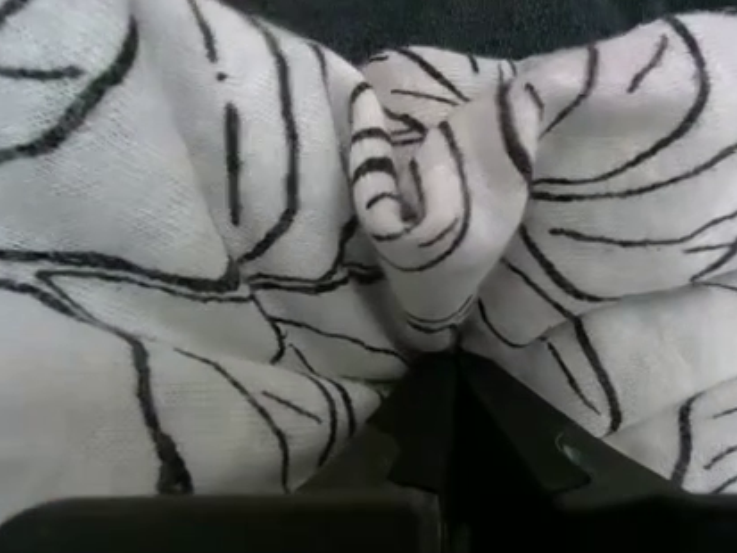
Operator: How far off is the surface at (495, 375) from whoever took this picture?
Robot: 9.1 cm
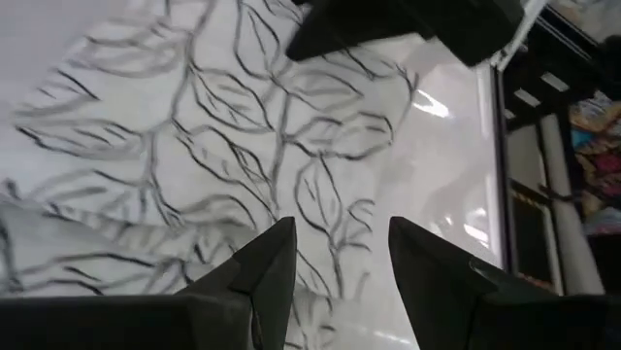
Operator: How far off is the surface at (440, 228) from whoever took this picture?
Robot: 23.5 cm
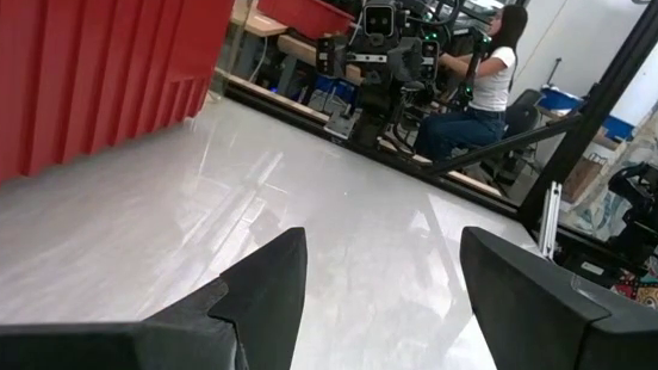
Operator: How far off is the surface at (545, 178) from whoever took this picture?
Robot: 73.2 cm
